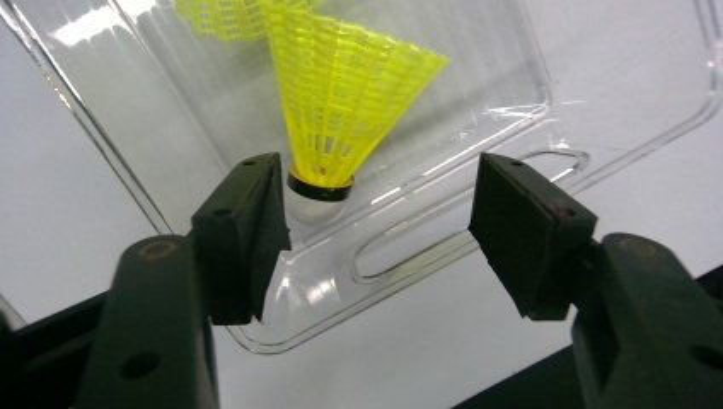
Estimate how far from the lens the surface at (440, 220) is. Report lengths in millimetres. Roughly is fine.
184

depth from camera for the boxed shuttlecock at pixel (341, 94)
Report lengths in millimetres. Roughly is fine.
123

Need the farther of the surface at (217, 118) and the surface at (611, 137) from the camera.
surface at (611, 137)

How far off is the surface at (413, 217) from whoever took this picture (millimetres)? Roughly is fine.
182

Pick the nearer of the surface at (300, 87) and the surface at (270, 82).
surface at (300, 87)

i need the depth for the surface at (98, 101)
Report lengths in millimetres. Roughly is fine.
151

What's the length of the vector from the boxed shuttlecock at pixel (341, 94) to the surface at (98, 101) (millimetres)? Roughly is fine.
106

